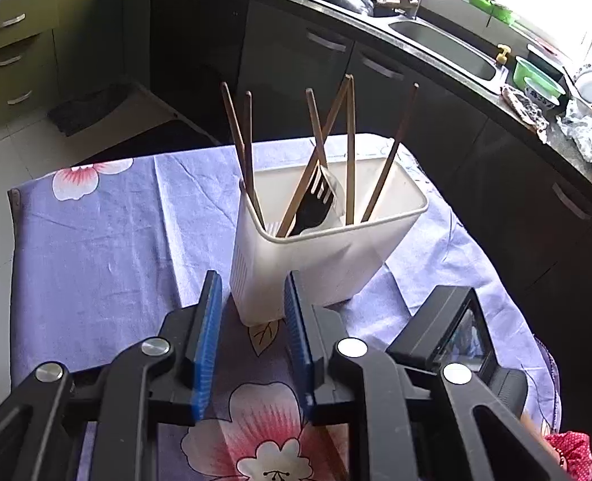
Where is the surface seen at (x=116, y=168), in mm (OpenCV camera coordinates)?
(-241, -93, 416)

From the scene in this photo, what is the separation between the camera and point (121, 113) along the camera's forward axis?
61.57 inches

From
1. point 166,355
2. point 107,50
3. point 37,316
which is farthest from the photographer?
point 107,50

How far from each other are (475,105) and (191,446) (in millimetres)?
855

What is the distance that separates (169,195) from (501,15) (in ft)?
4.288

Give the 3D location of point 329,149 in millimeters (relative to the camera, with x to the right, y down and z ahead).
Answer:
(56, -144, 542)

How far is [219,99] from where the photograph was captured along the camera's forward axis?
1.310 meters

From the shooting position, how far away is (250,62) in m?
1.085

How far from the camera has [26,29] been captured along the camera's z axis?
0.913m

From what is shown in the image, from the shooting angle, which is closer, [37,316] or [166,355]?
[166,355]

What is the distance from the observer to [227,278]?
0.366 m

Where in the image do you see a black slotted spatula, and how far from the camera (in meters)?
(314, 204), 0.273 meters

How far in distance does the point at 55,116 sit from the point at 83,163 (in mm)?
434

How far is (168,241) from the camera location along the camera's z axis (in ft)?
1.215

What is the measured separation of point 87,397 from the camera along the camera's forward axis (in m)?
0.062

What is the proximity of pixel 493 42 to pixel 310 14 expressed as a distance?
73.7 centimetres

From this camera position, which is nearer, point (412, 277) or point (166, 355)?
point (166, 355)

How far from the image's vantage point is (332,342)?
8.9cm
